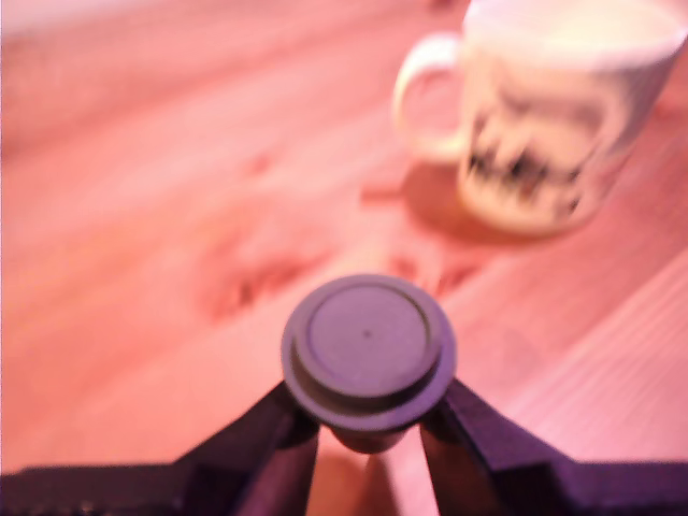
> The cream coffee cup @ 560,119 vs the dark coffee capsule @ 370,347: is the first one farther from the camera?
yes
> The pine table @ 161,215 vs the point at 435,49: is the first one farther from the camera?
yes
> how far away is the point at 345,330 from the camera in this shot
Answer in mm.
94 millimeters
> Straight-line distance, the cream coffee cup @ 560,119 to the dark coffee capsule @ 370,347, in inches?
5.4 inches
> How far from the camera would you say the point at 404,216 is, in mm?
238 millimeters
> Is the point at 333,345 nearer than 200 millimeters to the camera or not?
yes
